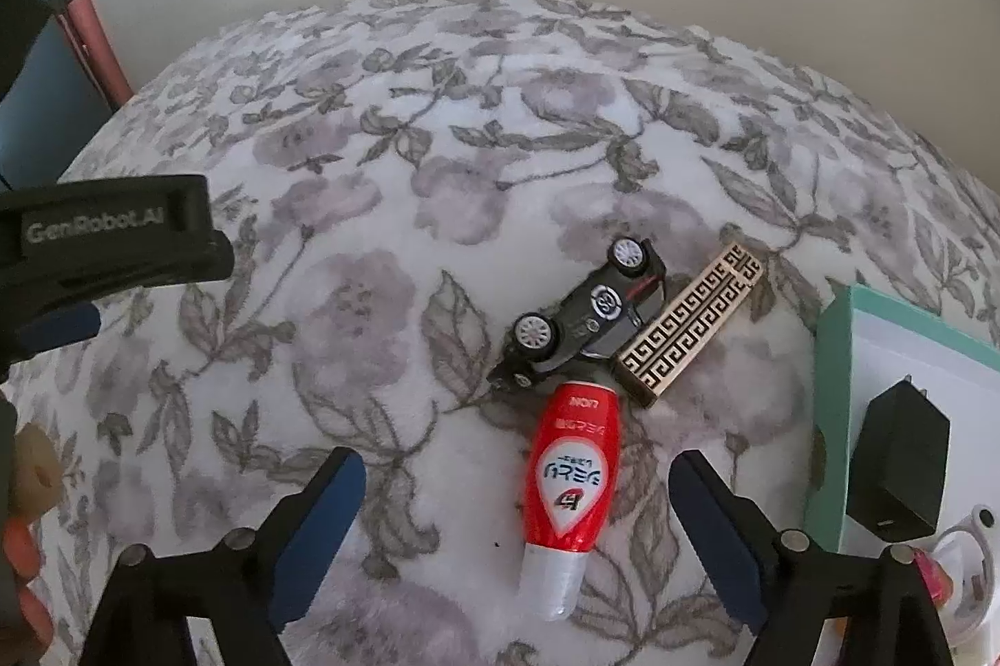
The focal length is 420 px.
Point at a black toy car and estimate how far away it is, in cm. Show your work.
Pixel: (622, 297)
Opposite edges: (561, 301), (609, 360)
Apparent span = √((609 - 561)² + (360 - 301)²) = 76 px
Actual span ≈ 2.4 cm
Depth = focal length · actual span / apparent span = 420 · 2.4 / 76 = 13.3 cm
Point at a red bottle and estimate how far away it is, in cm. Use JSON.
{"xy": [576, 443], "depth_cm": 12.2}
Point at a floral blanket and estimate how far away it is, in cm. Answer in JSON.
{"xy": [420, 166], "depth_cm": 20.8}
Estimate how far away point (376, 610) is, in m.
0.117
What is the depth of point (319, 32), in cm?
33.6
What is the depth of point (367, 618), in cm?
11.5
